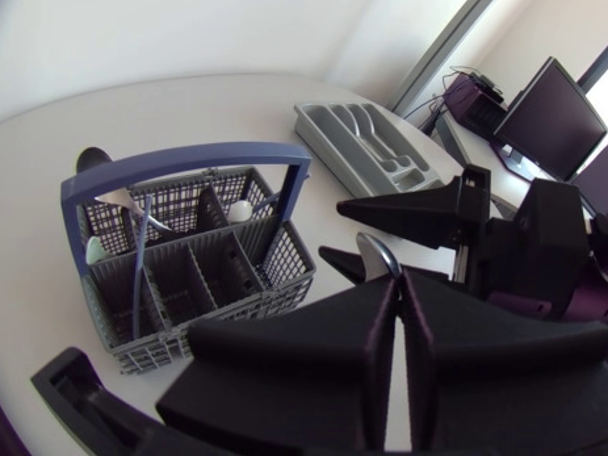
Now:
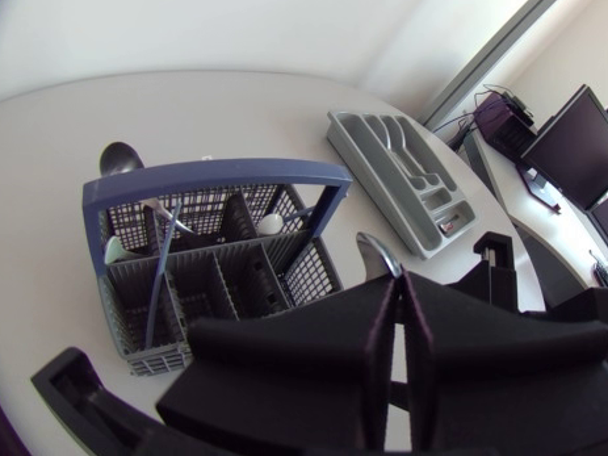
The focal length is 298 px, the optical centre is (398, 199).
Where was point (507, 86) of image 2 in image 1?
[474, 66]
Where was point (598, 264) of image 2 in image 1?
hidden
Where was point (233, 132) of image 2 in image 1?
[202, 134]
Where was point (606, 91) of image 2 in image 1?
[574, 62]
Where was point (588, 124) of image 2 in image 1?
[559, 95]
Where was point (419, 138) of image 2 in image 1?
[387, 123]
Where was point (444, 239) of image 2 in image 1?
hidden
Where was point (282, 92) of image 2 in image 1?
[249, 92]
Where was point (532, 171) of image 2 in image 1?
[507, 147]
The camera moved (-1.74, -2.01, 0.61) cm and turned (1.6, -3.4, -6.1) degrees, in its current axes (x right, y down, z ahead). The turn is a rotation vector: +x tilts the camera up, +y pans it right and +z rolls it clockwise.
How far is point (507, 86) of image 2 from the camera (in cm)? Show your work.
Same point in image 1: (474, 66)
Lens distortion: too large to triangulate
Depth ≈ 200.8 cm
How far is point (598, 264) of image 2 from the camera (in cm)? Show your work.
Same point in image 1: hidden, so can't triangulate
Depth ≈ 138.5 cm
